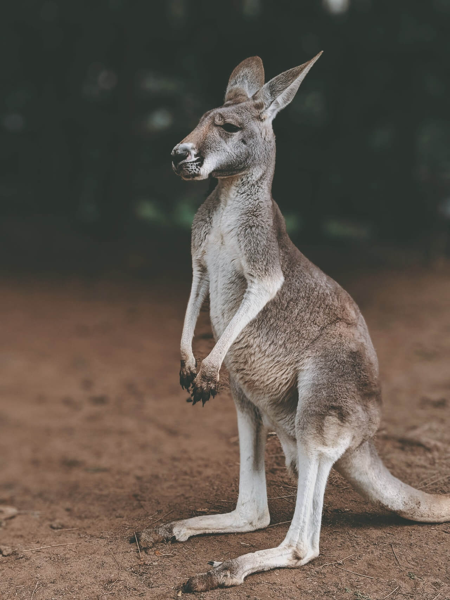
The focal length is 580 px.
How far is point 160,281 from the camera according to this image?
9227 millimetres

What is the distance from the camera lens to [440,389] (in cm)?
612

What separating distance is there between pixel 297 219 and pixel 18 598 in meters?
9.31

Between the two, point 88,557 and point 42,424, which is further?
point 42,424

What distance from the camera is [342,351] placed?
2977mm

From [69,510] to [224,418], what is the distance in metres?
1.98

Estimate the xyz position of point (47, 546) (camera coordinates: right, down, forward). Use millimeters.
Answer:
(-983, 1363, 3201)

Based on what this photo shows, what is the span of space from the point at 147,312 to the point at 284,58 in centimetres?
475

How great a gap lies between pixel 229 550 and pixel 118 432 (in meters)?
2.89

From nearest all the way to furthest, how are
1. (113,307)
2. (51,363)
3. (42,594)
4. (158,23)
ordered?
(42,594)
(51,363)
(113,307)
(158,23)

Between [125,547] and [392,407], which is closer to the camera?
[125,547]

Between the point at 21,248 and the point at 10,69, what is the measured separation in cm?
408

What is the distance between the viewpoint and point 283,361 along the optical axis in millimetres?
3012

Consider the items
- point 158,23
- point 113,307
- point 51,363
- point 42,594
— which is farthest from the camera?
point 158,23

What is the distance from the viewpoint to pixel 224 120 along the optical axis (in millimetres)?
2967

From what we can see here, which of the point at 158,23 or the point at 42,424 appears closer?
the point at 42,424

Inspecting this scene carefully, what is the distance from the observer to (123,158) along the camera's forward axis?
31.8 feet

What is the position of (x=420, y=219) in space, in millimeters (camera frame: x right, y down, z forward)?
(4106, -1693, 12125)

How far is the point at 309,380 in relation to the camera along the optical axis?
2.93 m

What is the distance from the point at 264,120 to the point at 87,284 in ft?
21.1

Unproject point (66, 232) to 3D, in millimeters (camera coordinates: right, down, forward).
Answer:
(-2776, -1189, 10148)

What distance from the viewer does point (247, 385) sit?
10.2 ft

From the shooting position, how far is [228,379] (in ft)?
11.1
